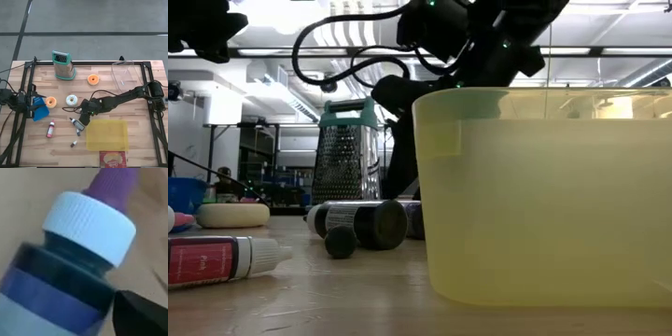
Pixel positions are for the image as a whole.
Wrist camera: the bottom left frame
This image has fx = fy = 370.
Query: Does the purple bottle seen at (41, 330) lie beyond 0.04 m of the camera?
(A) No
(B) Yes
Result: B
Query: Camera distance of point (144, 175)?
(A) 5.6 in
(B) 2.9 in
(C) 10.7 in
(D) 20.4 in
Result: A
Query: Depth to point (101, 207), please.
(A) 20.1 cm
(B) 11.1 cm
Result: B
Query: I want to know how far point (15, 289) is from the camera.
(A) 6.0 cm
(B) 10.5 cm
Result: B
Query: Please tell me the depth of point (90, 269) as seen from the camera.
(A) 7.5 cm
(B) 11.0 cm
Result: B
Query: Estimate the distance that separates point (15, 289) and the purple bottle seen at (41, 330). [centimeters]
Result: 1.4 cm
